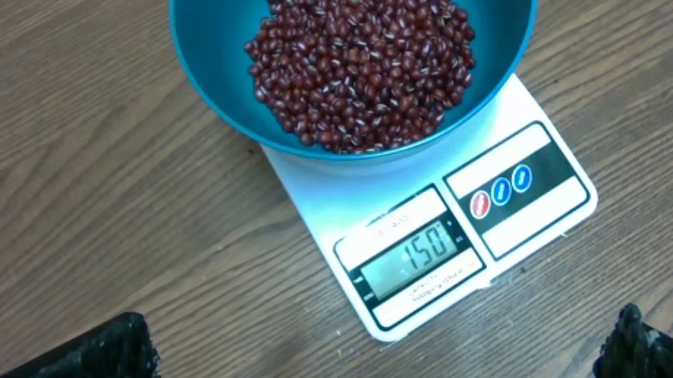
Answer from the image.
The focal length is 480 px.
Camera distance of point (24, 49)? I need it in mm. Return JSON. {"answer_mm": 355}
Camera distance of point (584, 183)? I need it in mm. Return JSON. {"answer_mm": 259}
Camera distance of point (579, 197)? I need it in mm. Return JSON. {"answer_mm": 258}
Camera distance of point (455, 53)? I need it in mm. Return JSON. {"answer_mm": 257}
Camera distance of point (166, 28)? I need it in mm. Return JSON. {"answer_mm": 343}
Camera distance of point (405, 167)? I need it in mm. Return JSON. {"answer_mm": 270}
